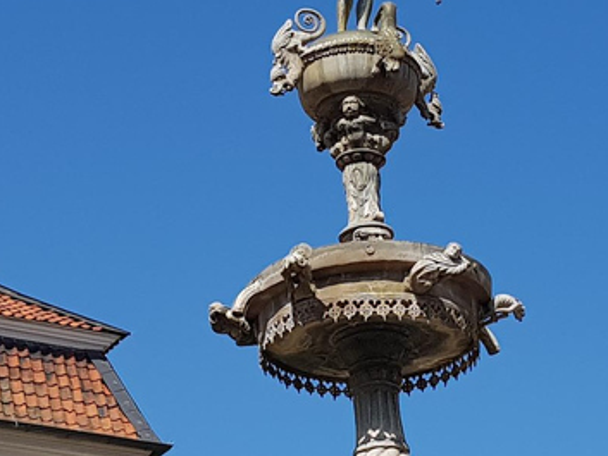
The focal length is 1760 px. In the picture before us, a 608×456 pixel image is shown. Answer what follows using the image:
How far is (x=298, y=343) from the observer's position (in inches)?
490

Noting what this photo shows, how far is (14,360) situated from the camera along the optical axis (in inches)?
1228

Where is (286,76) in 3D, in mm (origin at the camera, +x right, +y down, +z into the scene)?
(-130, -1147, 13290)

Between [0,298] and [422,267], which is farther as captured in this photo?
[0,298]

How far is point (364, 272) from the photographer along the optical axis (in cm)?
1215

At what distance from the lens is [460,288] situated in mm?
12242

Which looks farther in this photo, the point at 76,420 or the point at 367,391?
the point at 76,420

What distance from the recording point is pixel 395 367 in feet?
41.6

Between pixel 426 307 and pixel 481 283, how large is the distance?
528 mm

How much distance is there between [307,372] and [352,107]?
2.01 metres

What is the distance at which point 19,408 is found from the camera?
99.5 ft

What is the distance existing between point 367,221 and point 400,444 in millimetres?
1715

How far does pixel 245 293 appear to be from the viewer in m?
12.6

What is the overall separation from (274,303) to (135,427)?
1936cm

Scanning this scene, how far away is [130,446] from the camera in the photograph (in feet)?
101

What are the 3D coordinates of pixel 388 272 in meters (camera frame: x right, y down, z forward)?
(0.58, 0.31, 12.15)

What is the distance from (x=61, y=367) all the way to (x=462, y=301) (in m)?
20.1

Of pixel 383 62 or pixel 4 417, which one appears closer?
pixel 383 62

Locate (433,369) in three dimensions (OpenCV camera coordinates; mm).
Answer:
(951, 1039, 13011)

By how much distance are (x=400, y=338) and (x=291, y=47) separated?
241 cm

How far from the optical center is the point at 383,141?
43.5 feet
